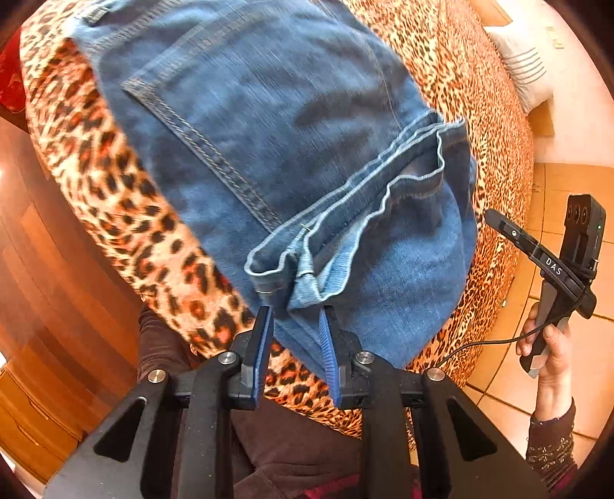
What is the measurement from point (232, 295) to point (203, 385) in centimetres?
8.6

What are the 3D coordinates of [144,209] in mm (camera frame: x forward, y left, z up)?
(116, 90, 25)

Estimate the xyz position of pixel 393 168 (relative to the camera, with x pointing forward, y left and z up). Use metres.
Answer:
(0.145, -0.066, 0.057)

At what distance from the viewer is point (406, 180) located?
14.0 cm

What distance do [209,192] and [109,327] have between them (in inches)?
38.17

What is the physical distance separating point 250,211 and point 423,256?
14.9 cm

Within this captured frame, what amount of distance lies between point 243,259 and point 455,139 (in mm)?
201

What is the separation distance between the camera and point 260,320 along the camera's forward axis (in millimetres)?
102

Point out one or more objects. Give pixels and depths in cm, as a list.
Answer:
- jeans (292,154): 12.5 cm

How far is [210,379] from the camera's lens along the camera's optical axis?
6.4 cm

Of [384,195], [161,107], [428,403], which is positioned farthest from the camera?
[384,195]

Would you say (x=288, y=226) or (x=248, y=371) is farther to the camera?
(x=288, y=226)

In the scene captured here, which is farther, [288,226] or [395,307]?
[395,307]

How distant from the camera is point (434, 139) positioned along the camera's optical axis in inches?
5.92

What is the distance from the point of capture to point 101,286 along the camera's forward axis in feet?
2.193

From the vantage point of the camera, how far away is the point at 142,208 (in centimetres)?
11.5

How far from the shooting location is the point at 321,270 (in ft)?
0.447

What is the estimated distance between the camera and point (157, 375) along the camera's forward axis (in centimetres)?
6.4
